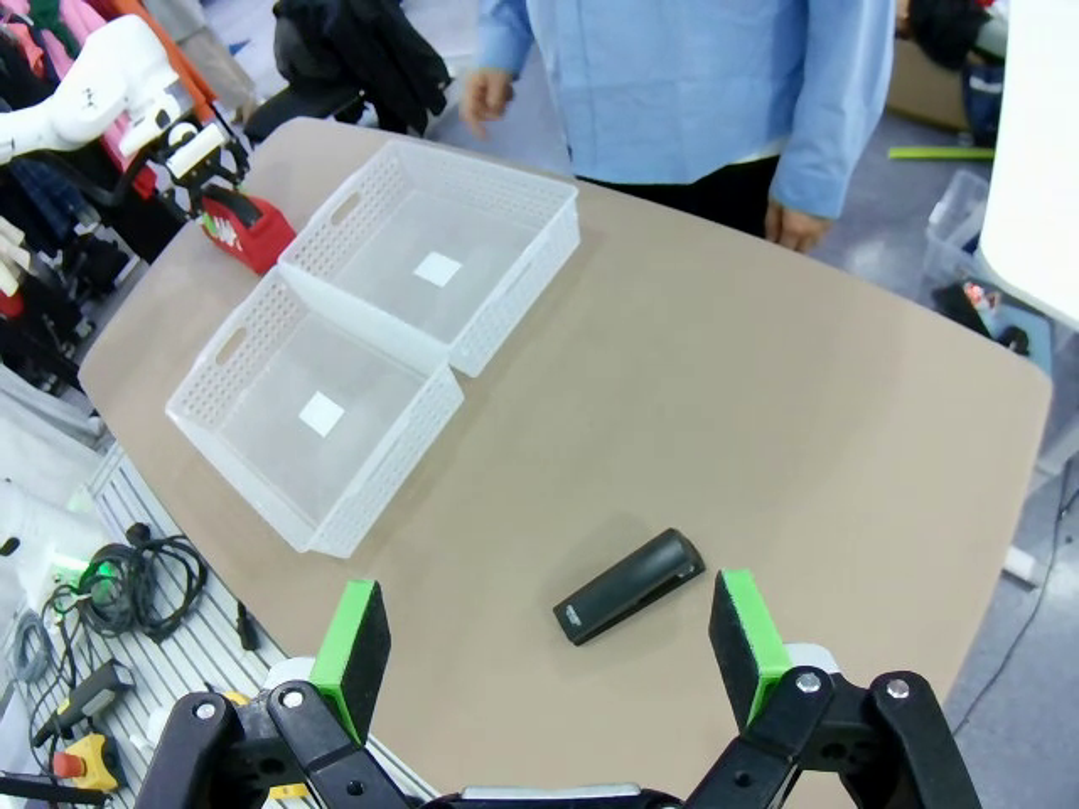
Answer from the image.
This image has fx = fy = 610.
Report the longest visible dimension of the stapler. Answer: 0.115 meters.
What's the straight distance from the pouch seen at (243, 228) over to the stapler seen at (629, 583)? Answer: 0.639 meters.
